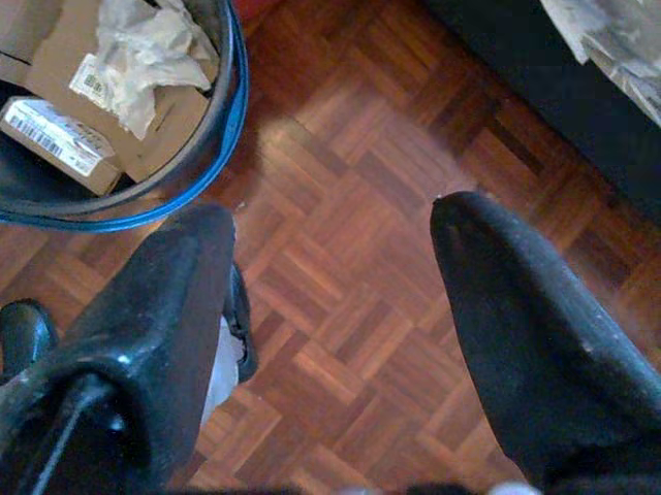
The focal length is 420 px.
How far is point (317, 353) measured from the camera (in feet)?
2.185

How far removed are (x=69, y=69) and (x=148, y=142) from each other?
0.113 metres

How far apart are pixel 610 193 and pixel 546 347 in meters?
0.796

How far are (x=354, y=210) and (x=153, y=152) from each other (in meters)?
0.312

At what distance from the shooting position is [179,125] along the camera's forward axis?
43.8 cm

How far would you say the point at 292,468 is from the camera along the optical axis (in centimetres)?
67.7

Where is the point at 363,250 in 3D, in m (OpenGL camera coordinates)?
(0.058, -0.011, -0.659)

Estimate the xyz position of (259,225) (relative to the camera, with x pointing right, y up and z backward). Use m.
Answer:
(-0.103, 0.027, -0.641)

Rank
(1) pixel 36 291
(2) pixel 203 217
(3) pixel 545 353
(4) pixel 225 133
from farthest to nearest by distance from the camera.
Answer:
(1) pixel 36 291 → (4) pixel 225 133 → (2) pixel 203 217 → (3) pixel 545 353

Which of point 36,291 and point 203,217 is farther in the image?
point 36,291

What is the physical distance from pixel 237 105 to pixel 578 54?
413 millimetres

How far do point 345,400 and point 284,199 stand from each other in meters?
0.341

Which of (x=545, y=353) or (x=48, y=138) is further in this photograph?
(x=48, y=138)

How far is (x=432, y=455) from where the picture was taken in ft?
2.295

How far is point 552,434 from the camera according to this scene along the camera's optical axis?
61 millimetres

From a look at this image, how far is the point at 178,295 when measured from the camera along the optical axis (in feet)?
0.206

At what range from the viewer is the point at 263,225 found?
0.641m

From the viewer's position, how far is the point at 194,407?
0.239ft

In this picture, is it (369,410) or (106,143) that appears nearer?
(106,143)

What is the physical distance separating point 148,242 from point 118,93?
463 millimetres

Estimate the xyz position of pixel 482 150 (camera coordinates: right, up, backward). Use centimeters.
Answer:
(25.4, 15.1, -66.7)

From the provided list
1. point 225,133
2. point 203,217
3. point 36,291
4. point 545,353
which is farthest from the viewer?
point 36,291

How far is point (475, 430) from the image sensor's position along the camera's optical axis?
2.305 feet
